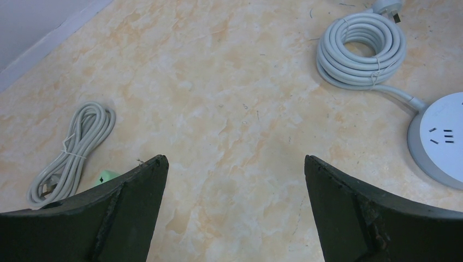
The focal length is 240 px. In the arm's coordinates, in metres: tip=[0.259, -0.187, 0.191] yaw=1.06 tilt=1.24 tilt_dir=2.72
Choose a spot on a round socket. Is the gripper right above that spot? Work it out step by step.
Round socket: pixel (442, 142)
Where the gripper would land: (270, 191)
Offset right in the picture ~ 0.192 m
Offset up in the picture ~ 0.044 m
Picture right, in the arm's axes = (cos(yaw), sin(yaw)) = (cos(1.06), sin(1.06)) = (0.489, 0.872)
Picture up, in the arm's axes = (-sin(yaw), cos(yaw)) = (-0.872, 0.489)
Move = offset right * picture right + offset up * picture up = 0.192 * (0.489, 0.872) + 0.044 * (-0.872, 0.489) = (0.056, 0.189) m
Goal = tip + move = (0.259, -0.187) + (0.056, 0.189) = (0.315, 0.002) m
Length of the move = sqrt(0.056**2 + 0.189**2) = 0.197 m
Lined up (within 0.02 m)? 0.197 >= 0.02, so no
